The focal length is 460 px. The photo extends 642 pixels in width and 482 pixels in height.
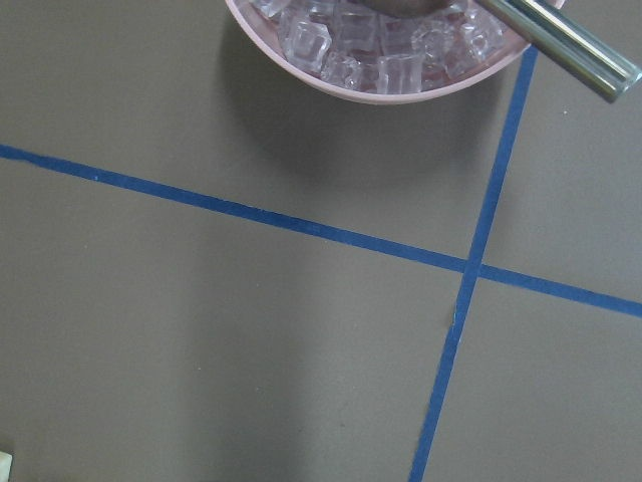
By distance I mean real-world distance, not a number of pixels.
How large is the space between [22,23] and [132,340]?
0.25 meters

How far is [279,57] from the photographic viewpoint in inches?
9.61

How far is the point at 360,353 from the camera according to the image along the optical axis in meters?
0.35

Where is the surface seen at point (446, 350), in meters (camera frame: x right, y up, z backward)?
(0.092, -0.082, -0.343)

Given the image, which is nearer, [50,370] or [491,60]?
[491,60]

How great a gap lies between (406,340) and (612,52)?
220 mm

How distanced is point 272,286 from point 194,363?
0.08 meters

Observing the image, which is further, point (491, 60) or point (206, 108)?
point (206, 108)

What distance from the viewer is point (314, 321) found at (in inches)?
13.66

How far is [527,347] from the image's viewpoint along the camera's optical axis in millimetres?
341

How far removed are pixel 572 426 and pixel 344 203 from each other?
23.6cm

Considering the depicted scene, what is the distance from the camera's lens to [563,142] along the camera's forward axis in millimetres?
332

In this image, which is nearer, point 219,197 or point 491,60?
point 491,60

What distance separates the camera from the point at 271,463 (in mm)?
354

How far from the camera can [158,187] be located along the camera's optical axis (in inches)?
13.65

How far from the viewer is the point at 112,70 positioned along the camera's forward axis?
0.34 metres

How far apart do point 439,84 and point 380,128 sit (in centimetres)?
6.6

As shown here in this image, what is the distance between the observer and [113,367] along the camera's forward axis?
14.00 inches

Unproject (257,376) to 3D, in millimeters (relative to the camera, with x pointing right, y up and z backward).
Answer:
(-49, -103, -351)

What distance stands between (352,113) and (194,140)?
0.12 metres

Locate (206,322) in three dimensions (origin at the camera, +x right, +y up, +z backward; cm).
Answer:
(-8.8, -6.3, -35.1)
